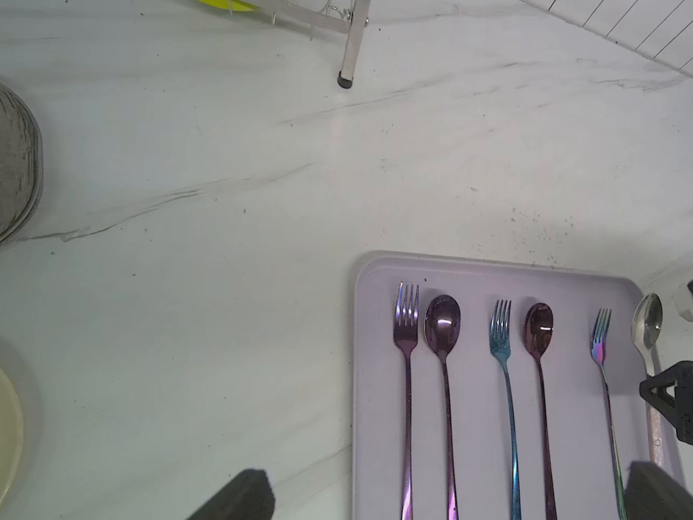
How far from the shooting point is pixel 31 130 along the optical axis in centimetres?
32.7

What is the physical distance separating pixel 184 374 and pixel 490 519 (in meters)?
0.285

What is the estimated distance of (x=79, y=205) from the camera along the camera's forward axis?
330 millimetres

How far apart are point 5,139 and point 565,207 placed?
53.8 cm

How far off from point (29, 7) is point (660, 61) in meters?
0.891

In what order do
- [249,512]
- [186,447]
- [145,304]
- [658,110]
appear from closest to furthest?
[249,512] < [186,447] < [145,304] < [658,110]

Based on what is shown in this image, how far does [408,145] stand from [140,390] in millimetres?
322

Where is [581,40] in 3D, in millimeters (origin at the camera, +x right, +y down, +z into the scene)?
(394, -347, 554)

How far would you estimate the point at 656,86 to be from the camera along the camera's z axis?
1.883 feet

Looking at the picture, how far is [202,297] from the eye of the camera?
32.5 cm

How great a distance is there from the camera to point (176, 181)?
1.149 ft

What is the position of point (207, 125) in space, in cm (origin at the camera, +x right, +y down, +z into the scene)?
(-11.9, -11.4, 37.1)

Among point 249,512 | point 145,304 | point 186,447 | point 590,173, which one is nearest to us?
point 249,512

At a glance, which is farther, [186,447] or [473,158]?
[473,158]

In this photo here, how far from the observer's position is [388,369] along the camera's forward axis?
1.088ft

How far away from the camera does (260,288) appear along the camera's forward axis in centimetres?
33.6

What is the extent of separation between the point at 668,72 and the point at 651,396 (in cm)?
64.4

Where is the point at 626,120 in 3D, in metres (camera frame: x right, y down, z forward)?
(0.458, -0.216, 0.522)

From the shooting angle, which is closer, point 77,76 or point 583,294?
point 77,76

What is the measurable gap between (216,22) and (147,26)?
5.9 centimetres

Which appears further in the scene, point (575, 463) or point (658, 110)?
point (658, 110)

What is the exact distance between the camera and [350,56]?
0.376 meters

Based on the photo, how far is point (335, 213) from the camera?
370 millimetres
